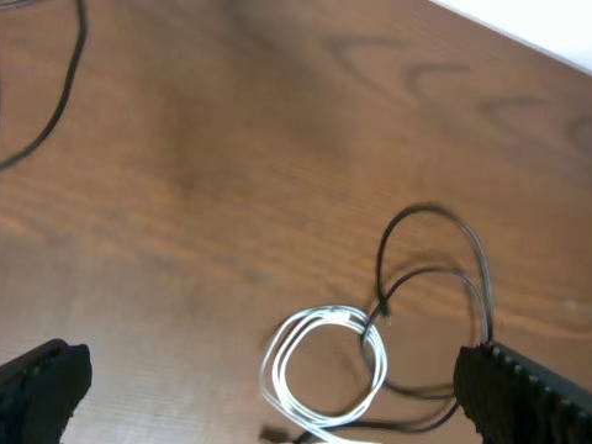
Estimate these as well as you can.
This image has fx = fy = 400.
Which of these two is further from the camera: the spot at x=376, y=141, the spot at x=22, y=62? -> the spot at x=376, y=141
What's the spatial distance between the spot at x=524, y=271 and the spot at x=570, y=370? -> 129 mm
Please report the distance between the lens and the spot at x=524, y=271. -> 466 mm
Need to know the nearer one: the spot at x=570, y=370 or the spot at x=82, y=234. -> the spot at x=82, y=234
